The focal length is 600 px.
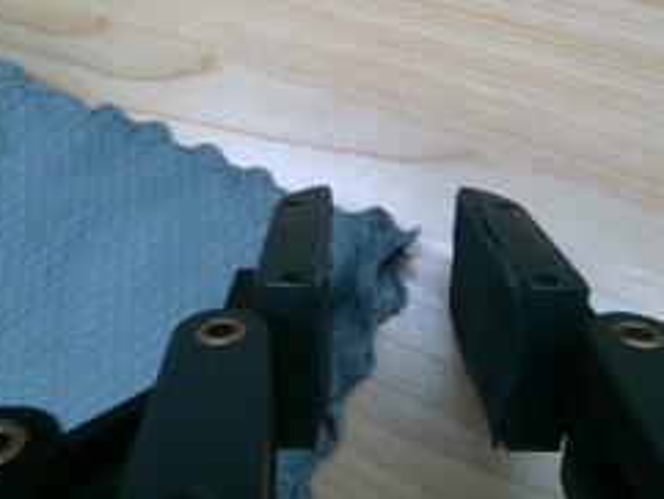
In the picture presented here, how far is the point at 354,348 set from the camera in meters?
0.108

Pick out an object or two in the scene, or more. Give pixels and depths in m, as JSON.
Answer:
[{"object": "cloth", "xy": [9, 263], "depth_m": 0.124}]

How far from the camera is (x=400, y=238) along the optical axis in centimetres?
11.6

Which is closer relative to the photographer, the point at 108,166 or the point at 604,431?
the point at 604,431

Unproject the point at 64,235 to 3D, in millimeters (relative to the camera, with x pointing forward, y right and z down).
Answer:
(125, -56, -3)

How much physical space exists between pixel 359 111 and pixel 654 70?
6.5 cm

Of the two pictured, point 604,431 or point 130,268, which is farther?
point 130,268

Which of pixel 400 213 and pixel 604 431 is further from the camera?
pixel 400 213

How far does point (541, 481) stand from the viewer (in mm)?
98

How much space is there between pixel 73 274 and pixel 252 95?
0.055 meters

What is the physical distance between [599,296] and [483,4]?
75mm

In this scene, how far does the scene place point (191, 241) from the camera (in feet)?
0.398

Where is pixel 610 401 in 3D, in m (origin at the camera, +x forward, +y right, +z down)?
(0.063, 0.029, 0.016)

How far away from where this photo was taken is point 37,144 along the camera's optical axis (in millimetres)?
130

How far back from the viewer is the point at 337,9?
0.473 feet

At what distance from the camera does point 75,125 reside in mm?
126

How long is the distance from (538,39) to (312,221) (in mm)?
82

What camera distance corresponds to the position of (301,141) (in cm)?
12.9
